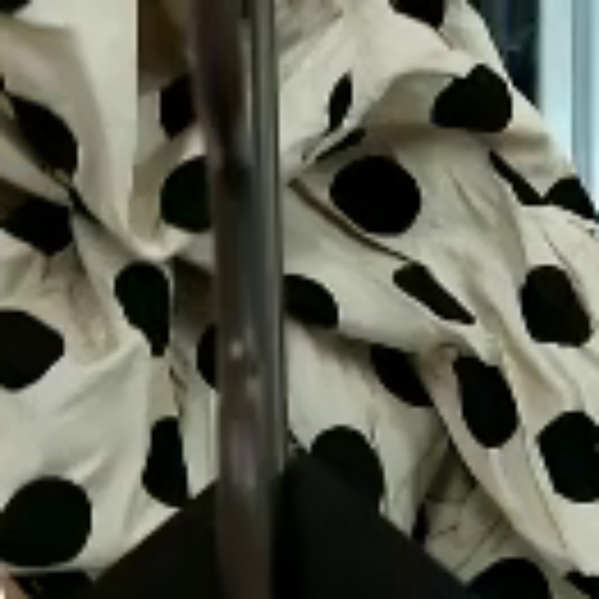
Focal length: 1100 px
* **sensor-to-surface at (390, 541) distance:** 84 mm
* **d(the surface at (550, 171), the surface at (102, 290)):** 141 mm
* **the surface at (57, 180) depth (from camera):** 288 mm
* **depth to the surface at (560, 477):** 304 mm
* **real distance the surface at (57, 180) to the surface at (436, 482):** 138 mm
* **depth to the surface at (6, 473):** 273 mm
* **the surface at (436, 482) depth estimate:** 320 mm
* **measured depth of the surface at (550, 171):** 335 mm
